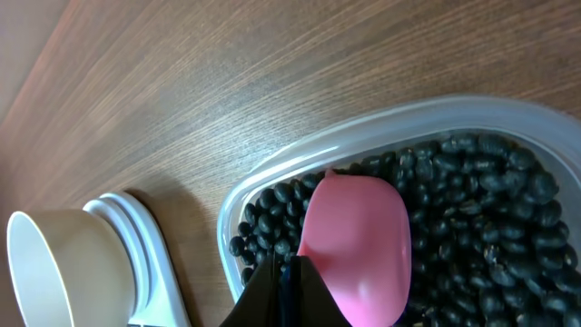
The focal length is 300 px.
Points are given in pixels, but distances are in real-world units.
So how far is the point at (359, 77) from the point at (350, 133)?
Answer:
8 centimeters
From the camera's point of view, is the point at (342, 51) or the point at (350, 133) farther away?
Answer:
the point at (342, 51)
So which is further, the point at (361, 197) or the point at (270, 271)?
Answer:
the point at (361, 197)
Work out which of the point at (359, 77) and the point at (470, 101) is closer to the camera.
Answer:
the point at (470, 101)
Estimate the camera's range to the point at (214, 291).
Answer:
29 centimeters
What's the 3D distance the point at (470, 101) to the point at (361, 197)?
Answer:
6 centimeters
